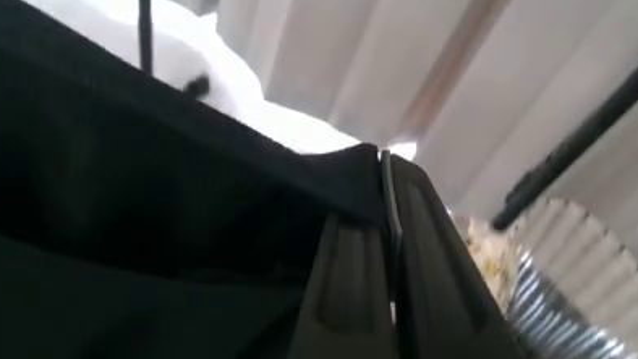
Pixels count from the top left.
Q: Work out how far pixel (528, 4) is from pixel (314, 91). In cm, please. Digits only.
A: 53.7
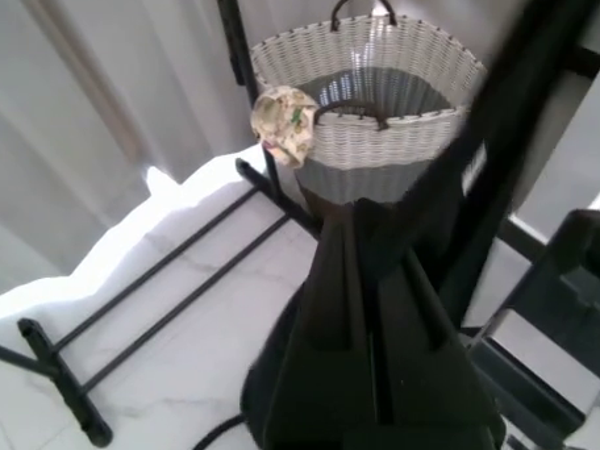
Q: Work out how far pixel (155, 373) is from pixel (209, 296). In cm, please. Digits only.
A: 22.6
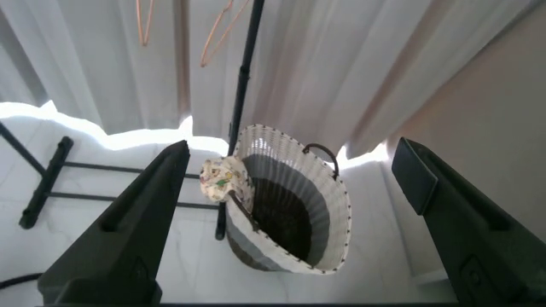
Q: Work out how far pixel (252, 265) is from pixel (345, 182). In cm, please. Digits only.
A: 67.1
